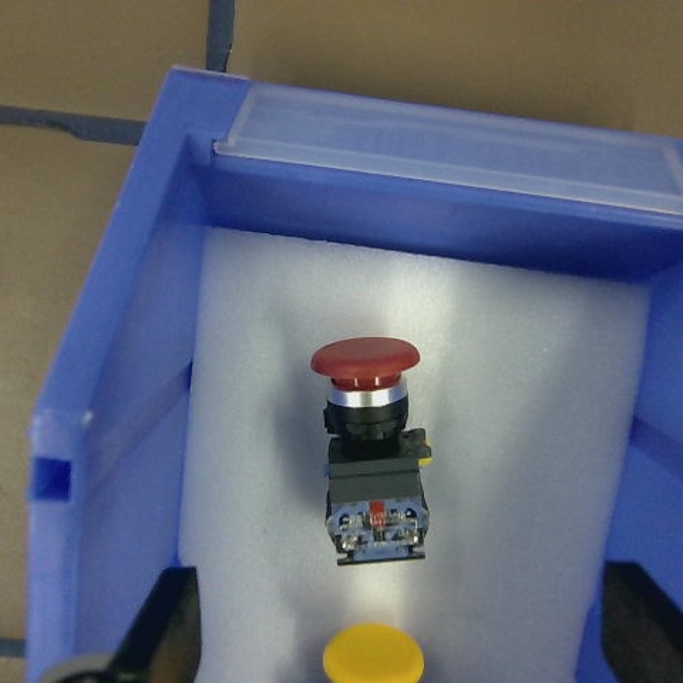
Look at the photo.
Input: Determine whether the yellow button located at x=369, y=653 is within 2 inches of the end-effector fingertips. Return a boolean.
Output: False
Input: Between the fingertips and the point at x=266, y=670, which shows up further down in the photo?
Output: The point at x=266, y=670 is further down in the photo.
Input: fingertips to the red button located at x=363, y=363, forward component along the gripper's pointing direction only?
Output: I'd say 6.8 centimetres.
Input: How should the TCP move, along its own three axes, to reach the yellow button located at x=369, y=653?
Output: It's 0.4 centimetres to the left, 7.5 centimetres down and 9.1 centimetres forward in the gripper's frame.
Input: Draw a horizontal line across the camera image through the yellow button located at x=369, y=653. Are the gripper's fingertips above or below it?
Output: In the camera image, the gripper's fingertips are above the yellow button located at x=369, y=653.
